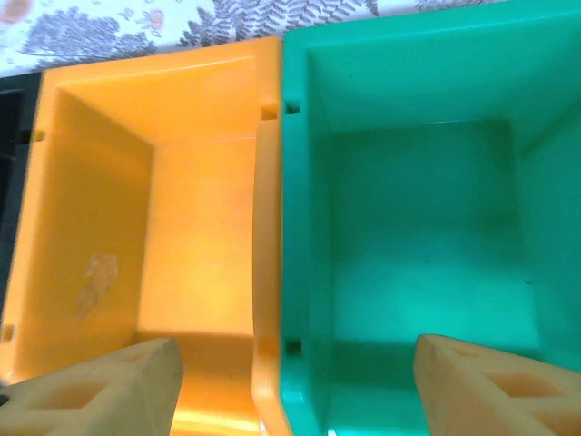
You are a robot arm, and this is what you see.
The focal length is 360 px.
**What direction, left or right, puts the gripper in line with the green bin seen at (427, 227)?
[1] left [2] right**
2

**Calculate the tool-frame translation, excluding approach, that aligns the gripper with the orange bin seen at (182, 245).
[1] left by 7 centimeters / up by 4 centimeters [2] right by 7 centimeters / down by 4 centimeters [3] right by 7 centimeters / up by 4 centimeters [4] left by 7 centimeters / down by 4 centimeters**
4

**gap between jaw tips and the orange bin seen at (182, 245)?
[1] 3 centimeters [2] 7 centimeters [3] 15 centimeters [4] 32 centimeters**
3

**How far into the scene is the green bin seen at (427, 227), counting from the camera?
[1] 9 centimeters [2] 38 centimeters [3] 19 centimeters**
3

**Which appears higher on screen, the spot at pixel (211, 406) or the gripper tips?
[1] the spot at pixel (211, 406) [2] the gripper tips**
2

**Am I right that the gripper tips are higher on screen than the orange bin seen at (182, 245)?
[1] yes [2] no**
2

